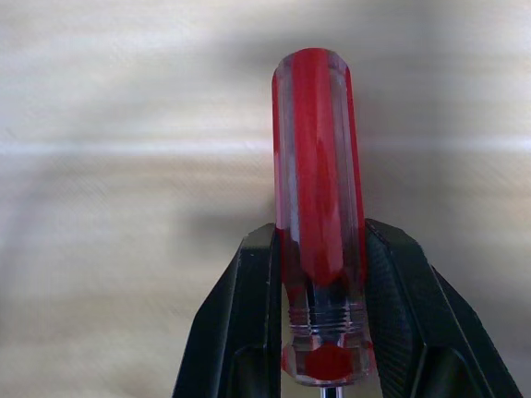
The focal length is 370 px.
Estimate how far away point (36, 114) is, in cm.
13.3
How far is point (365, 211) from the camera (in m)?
0.113
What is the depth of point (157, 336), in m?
0.109
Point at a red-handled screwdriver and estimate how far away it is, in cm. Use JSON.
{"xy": [316, 227], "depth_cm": 8.6}
